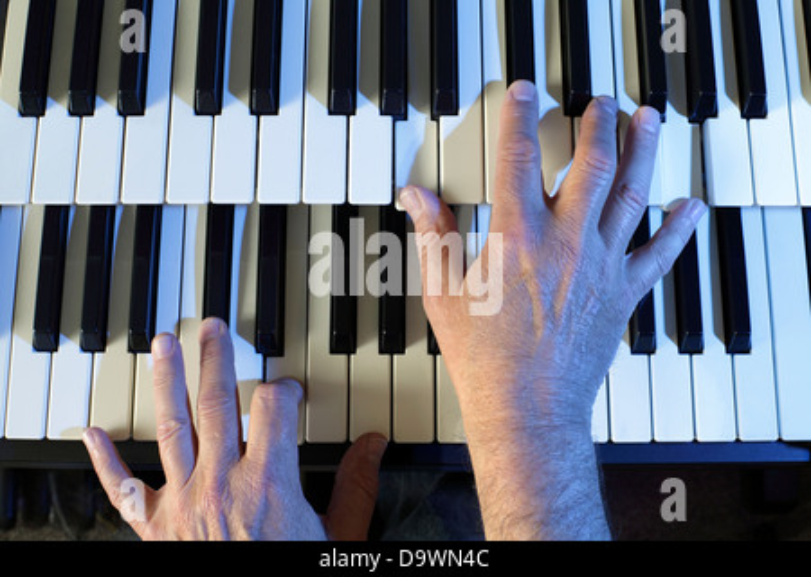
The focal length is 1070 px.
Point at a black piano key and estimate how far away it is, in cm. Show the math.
Position in the image: (271, 282)
Edge pixels: (269, 356), (273, 206)
Span in pixels = √((273 − 269)² + (356 − 206)²) = 150 px
Actual span ≈ 8.0 cm
Distance = focal length × actual span / span in pixels = 1070 × 8.0 / 150 = 57.1 cm
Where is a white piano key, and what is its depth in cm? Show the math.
Position in the image: (294, 307)
Edge pixels: (298, 206), (300, 442)
Span in pixels = √((300 − 298)² + (442 − 206)²) = 236 px
Actual span ≈ 12.9 cm
Distance = focal length × actual span / span in pixels = 1070 × 12.9 / 236 = 58.5 cm
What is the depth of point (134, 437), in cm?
58.3
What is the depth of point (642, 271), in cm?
55.7
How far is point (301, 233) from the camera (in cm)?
58.6
